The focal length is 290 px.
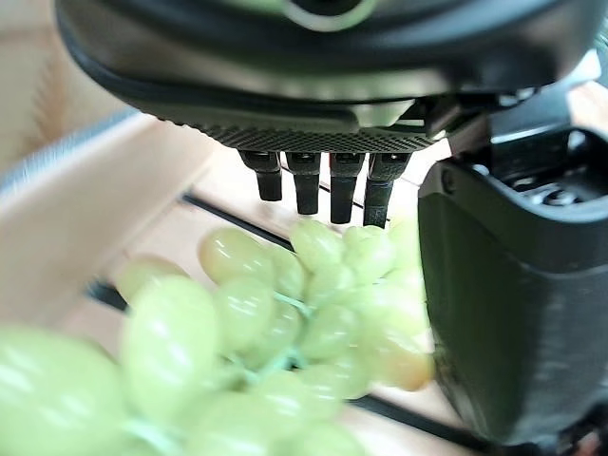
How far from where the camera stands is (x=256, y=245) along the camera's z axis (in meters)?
0.110

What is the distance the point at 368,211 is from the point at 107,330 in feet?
0.408

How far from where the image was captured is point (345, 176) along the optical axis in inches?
4.94

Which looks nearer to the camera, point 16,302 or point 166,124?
point 16,302

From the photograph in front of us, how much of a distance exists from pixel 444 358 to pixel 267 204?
132 mm

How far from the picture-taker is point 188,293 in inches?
3.02

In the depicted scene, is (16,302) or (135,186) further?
(135,186)

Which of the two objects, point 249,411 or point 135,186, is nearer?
point 249,411

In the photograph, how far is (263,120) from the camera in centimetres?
6.2

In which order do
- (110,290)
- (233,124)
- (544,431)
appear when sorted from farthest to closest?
(110,290), (544,431), (233,124)

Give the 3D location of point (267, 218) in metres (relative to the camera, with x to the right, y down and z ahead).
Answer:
(-0.032, -0.012, 0.181)

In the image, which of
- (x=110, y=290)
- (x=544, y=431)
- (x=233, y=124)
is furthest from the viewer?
(x=110, y=290)

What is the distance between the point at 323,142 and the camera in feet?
0.270

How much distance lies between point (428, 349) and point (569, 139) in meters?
0.077

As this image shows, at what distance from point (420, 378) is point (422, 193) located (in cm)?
6.7

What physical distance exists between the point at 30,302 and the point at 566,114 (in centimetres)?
16.1

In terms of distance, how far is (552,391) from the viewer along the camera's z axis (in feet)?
0.241

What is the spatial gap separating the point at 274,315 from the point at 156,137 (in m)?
0.093

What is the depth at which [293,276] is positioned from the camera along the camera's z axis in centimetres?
11.4

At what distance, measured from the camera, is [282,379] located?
0.292 ft

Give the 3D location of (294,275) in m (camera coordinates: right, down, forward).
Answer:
(-0.009, 0.015, 0.115)

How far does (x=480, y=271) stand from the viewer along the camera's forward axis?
6.5 centimetres

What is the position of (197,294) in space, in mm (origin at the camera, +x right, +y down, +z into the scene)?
(-33, 16, 78)
